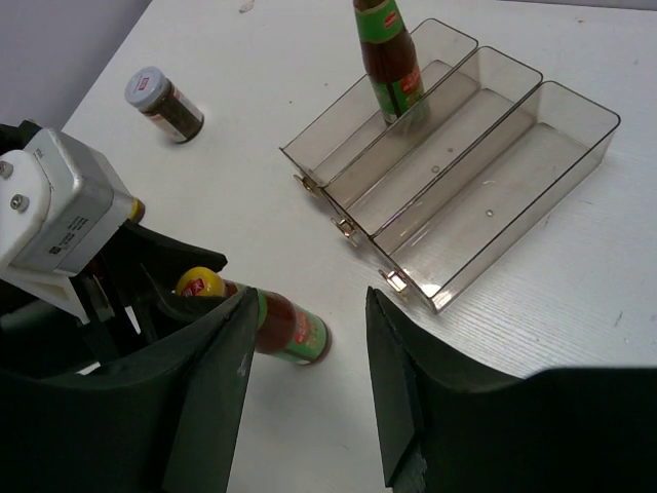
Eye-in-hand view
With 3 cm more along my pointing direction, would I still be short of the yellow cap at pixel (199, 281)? yes
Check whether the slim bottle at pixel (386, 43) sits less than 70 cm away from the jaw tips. yes
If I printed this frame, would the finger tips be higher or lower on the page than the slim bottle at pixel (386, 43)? lower
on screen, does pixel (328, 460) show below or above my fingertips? below
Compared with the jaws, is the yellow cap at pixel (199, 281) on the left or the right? left
